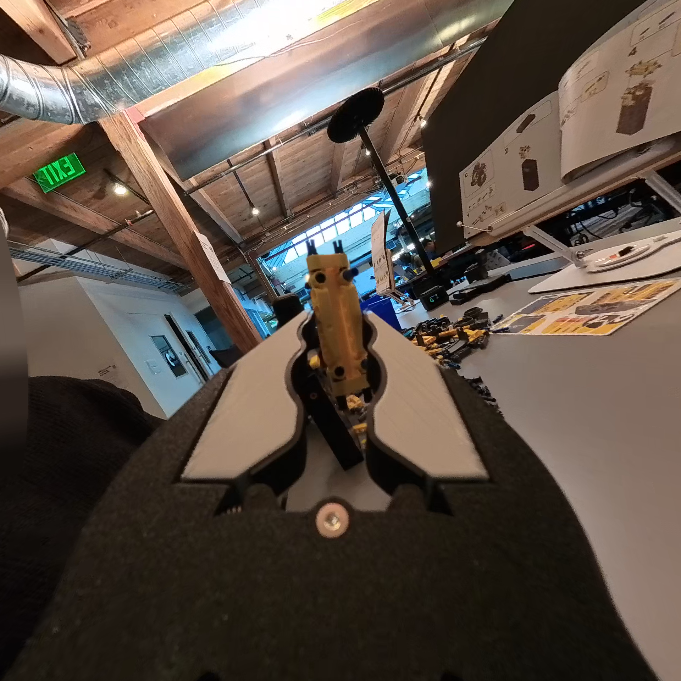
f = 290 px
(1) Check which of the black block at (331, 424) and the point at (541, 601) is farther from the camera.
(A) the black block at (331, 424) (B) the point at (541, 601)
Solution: (A) the black block at (331, 424)
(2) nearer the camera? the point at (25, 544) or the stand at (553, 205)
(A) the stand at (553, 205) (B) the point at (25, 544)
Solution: (B) the point at (25, 544)
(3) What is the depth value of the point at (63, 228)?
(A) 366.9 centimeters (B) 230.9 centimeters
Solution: (A) 366.9 centimeters
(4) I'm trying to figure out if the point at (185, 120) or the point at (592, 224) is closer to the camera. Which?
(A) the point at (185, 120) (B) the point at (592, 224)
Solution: (A) the point at (185, 120)
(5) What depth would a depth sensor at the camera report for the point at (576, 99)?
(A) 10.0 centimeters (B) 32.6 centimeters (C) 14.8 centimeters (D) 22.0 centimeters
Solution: (B) 32.6 centimeters
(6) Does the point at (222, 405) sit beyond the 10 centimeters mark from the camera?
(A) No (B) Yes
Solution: (A) No
